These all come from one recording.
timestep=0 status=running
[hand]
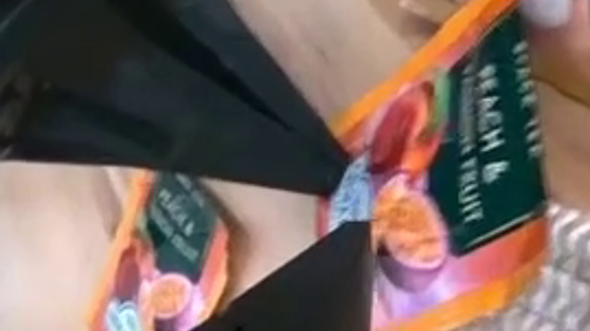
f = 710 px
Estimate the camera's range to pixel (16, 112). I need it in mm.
From where the picture was taken, pixel (16, 112) is about 154 millimeters away.
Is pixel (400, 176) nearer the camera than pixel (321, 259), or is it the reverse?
Pixel (400, 176) and pixel (321, 259) differ in depth, and the closer of them is pixel (321, 259).
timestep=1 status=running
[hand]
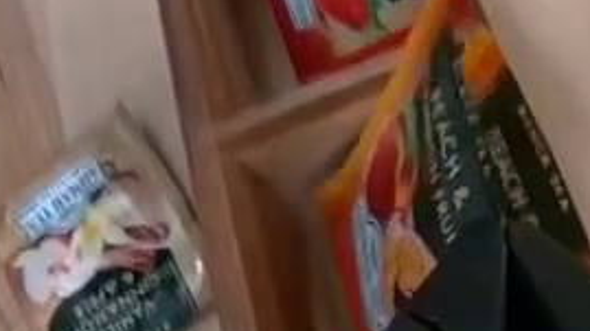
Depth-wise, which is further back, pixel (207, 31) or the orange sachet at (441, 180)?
Comparing the orange sachet at (441, 180) and pixel (207, 31), the more distant object is pixel (207, 31).
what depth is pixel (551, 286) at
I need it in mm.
The distance between the lens and pixel (551, 286) is 77 millimeters.
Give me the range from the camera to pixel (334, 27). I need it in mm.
The camera is separated from pixel (334, 27) by 192 millimeters.
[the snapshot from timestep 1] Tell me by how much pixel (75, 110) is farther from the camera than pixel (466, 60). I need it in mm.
Taking pixel (466, 60) as the reference, pixel (75, 110) is farther away by 114 millimeters.
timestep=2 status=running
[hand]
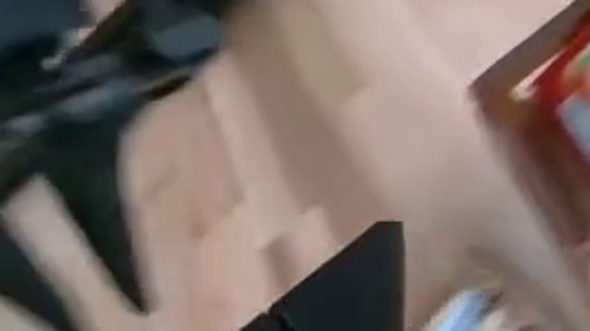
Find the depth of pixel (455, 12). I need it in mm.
The z-distance from the camera to pixel (455, 12) is 398 millimeters.
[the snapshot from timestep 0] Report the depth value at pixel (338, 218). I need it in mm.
From the lens, pixel (338, 218) is about 168 millimeters away.
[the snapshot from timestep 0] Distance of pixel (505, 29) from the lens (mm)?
The estimated depth of pixel (505, 29) from the camera is 132 millimeters.
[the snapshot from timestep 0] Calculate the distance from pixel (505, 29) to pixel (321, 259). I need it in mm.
The straight-line distance between pixel (505, 29) and pixel (321, 259) is 67 millimeters.
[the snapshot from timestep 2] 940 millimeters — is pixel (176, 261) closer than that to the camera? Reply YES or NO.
YES
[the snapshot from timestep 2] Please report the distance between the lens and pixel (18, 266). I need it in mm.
The range from the camera to pixel (18, 266) is 263 millimeters.
